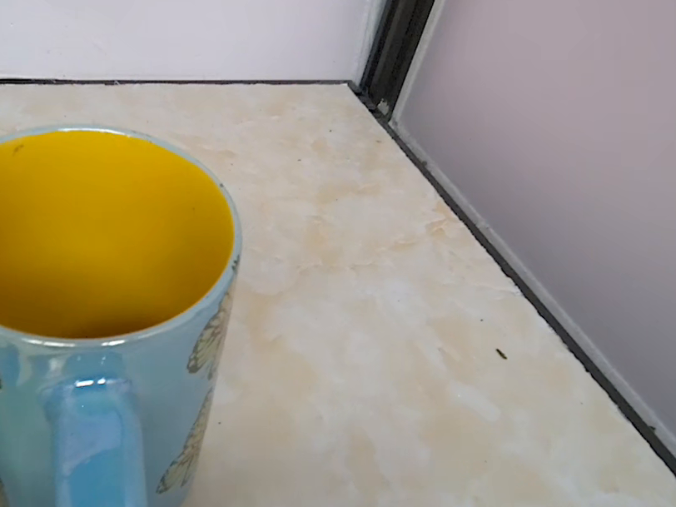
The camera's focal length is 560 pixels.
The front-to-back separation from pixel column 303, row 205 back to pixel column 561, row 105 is 63mm.
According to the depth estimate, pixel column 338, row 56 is 542mm from the camera.
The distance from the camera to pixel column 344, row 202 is 381mm.
